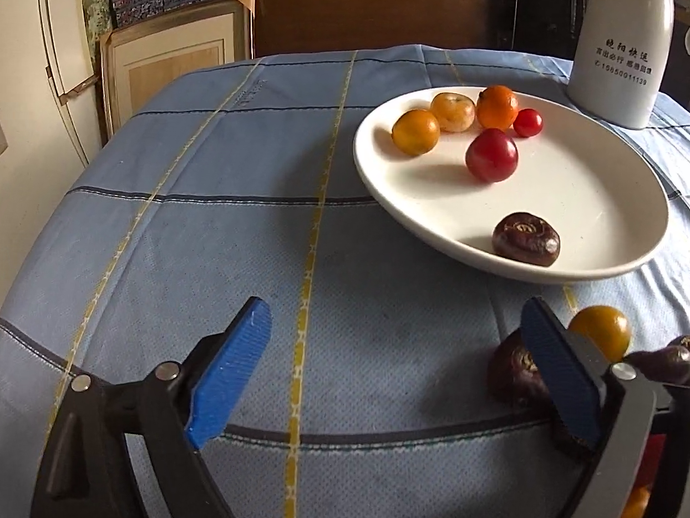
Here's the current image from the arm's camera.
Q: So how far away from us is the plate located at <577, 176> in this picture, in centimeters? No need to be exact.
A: About 27 cm.
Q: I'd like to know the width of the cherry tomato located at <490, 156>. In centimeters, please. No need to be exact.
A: The cherry tomato located at <490, 156>: about 4 cm.
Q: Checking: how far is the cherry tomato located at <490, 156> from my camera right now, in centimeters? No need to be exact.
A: 23 cm, roughly.
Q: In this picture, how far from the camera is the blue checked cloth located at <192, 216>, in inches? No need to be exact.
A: Close to 9 in.
